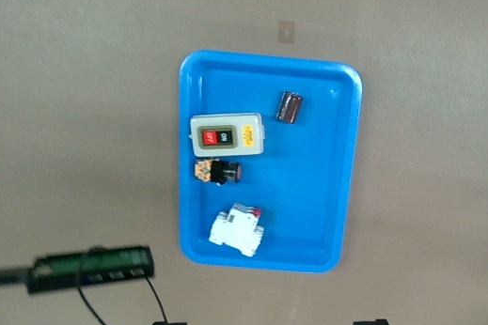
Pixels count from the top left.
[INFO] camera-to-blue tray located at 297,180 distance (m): 0.59
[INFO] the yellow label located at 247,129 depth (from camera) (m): 0.52
